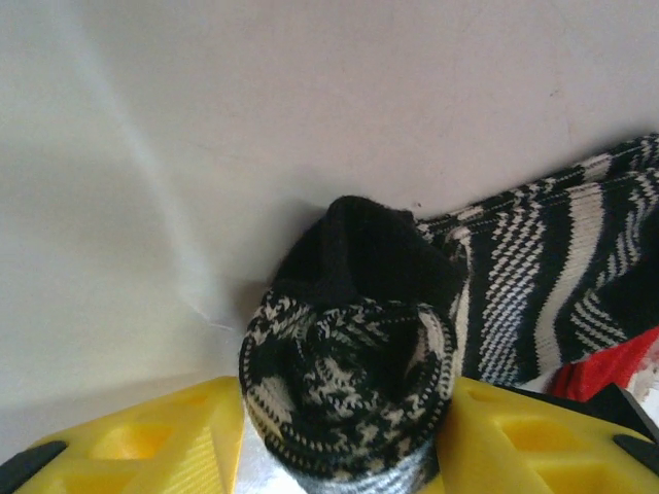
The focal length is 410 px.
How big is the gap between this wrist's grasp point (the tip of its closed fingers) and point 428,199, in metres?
0.055

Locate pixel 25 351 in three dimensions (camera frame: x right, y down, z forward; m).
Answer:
(-0.056, 0.019, 0.074)

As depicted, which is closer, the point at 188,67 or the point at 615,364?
the point at 188,67

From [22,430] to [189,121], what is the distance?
0.229ft

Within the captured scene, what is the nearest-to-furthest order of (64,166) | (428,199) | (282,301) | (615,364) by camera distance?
1. (64,166)
2. (282,301)
3. (428,199)
4. (615,364)

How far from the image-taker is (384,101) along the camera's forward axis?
88 millimetres

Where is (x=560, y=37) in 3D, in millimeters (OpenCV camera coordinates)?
(61, -55, 106)

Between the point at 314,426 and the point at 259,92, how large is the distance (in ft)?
0.205

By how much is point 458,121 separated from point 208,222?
6.6 centimetres

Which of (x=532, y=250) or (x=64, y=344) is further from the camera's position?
(x=532, y=250)

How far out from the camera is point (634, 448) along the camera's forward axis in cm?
6.0

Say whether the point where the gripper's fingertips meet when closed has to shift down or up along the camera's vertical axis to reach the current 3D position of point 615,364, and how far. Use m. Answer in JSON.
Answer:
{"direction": "down", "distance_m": 0.024}

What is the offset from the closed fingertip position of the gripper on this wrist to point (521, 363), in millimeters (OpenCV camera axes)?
(70, 9, 58)

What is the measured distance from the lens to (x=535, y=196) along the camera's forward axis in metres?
0.120

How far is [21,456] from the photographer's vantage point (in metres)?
0.061

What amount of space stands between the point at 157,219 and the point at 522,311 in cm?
11.8

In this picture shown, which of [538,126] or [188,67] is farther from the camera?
[538,126]

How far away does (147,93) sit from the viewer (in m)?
0.066

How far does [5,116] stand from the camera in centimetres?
5.9

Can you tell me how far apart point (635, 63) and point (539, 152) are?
4.4 centimetres

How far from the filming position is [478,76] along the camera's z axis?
3.86 inches

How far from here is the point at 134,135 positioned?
0.223 ft

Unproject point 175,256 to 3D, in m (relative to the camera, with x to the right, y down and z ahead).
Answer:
(-0.031, 0.002, 0.080)

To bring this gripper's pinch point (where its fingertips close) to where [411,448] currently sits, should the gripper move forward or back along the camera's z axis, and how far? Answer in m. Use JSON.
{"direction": "back", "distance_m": 0.019}

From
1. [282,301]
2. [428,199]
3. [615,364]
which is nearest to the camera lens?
[282,301]

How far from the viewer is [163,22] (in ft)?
0.208
